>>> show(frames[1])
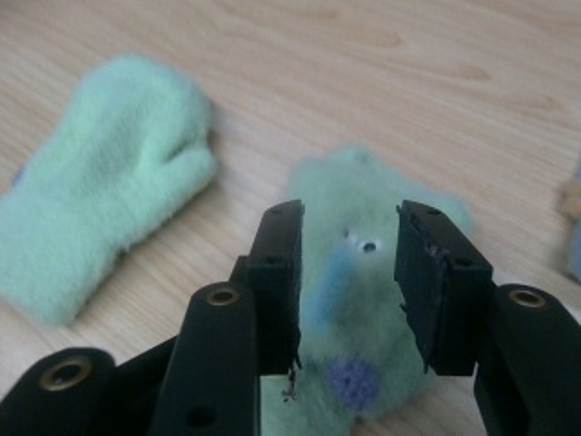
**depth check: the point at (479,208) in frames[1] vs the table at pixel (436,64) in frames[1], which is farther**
the table at pixel (436,64) in frames[1]

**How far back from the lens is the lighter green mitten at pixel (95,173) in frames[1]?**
about 16.4 cm

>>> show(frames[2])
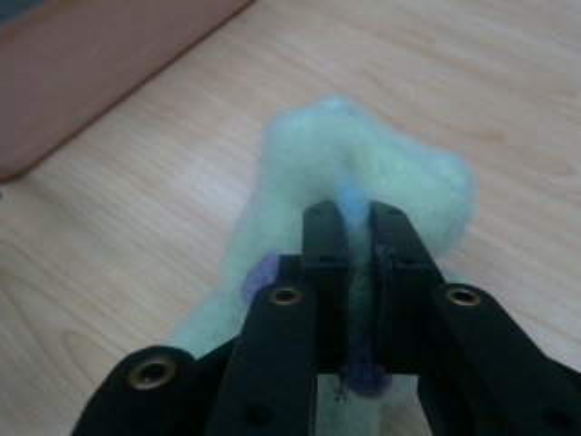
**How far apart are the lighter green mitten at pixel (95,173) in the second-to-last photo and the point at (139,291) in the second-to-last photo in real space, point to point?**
about 5.1 cm

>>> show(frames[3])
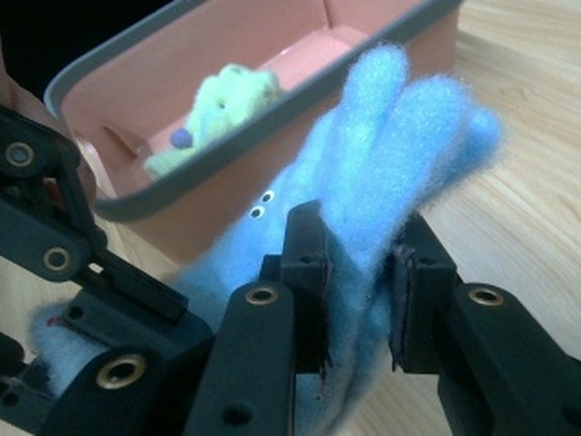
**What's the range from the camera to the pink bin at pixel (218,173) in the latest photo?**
about 21.3 cm

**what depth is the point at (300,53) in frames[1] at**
about 21.3 cm

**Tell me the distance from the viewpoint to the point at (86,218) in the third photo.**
about 9.2 cm

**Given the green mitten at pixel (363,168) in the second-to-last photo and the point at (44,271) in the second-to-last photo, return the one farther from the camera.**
the point at (44,271) in the second-to-last photo

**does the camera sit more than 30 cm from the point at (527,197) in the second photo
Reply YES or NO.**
NO

